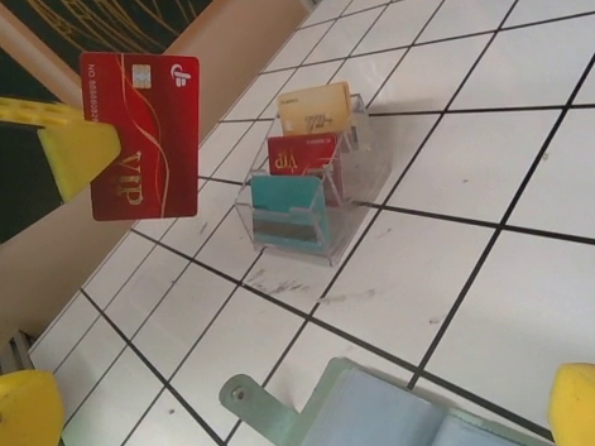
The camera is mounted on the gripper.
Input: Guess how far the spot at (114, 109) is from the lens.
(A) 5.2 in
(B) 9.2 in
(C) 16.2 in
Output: (B) 9.2 in
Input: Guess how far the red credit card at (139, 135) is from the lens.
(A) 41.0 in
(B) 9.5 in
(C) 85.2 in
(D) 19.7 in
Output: (B) 9.5 in
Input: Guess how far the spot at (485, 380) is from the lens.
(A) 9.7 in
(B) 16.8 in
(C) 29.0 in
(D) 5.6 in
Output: (A) 9.7 in
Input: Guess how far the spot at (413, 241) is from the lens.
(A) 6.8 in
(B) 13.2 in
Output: (B) 13.2 in
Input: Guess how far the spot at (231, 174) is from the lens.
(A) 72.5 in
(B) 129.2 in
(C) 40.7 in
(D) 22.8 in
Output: (D) 22.8 in
